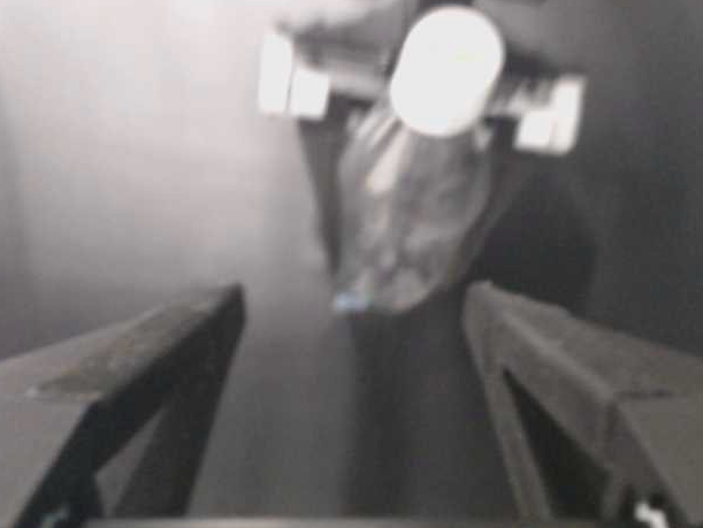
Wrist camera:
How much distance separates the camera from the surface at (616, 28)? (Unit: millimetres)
468 mm
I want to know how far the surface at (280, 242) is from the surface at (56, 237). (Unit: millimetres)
129 mm
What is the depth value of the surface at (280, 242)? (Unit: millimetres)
428 mm
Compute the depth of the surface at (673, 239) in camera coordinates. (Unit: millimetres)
426 mm
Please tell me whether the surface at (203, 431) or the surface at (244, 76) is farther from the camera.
the surface at (244, 76)
